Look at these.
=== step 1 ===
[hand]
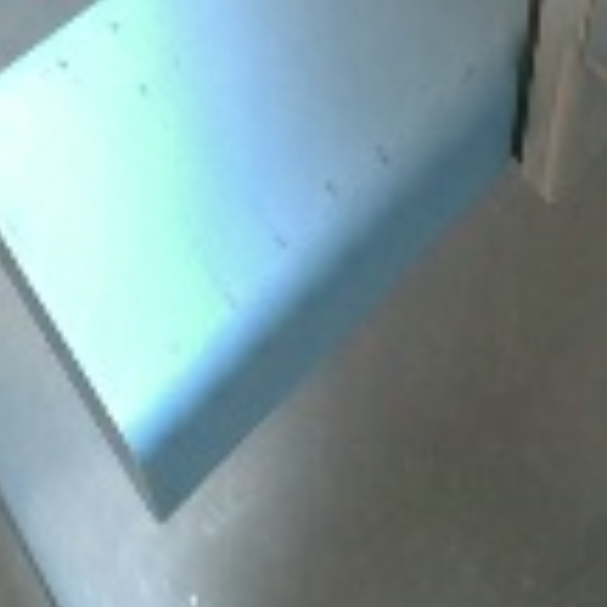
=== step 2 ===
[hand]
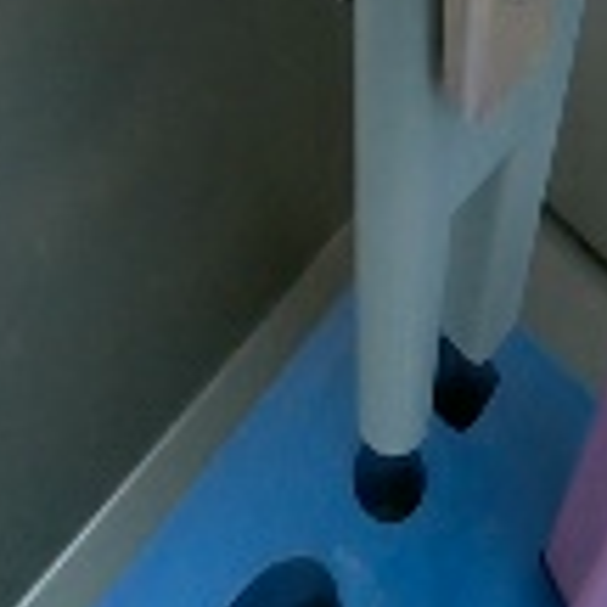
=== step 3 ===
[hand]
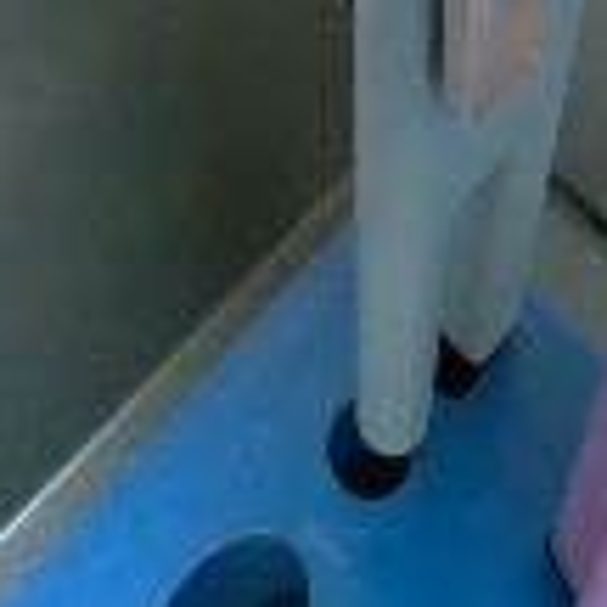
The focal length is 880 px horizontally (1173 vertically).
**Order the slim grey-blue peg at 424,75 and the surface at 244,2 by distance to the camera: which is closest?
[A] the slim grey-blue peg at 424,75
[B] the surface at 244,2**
A

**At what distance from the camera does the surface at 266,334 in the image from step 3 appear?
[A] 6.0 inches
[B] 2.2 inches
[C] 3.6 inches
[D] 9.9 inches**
D

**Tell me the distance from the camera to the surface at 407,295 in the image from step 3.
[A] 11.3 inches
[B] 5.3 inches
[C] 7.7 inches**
C

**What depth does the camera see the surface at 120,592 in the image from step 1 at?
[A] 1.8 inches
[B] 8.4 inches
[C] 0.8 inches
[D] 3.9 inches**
B

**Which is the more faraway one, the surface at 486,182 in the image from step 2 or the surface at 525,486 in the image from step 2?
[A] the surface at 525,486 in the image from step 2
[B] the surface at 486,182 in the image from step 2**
A

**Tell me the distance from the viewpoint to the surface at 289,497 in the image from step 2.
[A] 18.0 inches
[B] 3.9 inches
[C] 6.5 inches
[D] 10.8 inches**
D

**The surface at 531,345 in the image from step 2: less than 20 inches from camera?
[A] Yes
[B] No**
A

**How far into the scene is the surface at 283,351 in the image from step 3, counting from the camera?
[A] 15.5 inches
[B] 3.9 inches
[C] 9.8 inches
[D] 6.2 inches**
C

